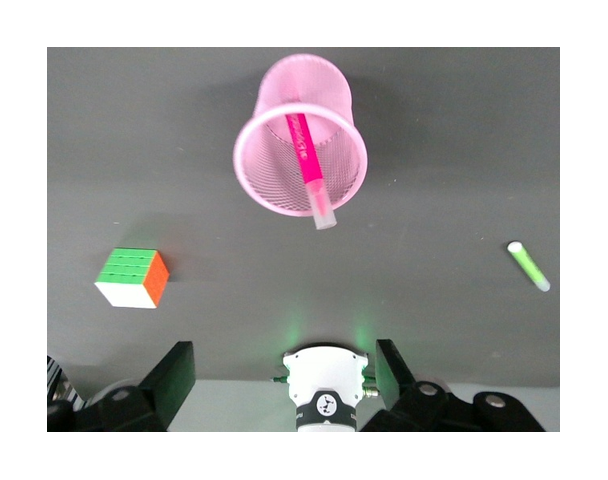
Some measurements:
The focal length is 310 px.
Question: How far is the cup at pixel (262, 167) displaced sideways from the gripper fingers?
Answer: Left by 2.5 centimetres.

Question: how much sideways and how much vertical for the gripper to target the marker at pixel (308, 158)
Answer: Right by 1.2 centimetres / up by 11.8 centimetres.

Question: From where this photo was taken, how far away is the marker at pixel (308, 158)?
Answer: 22.8 centimetres.

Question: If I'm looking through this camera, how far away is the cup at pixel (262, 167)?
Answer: 25.5 centimetres.

